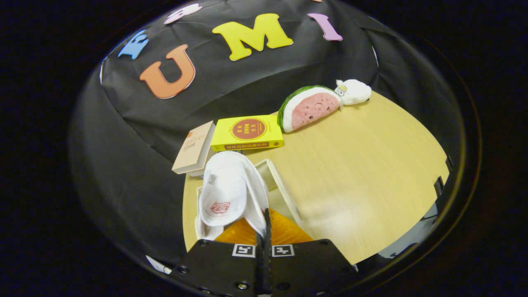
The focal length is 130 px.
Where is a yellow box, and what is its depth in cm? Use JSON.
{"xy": [242, 132], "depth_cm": 47.5}
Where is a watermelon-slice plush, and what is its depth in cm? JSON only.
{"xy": [312, 102], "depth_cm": 43.9}
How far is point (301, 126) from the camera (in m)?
0.49
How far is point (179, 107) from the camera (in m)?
0.56
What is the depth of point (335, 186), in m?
0.32
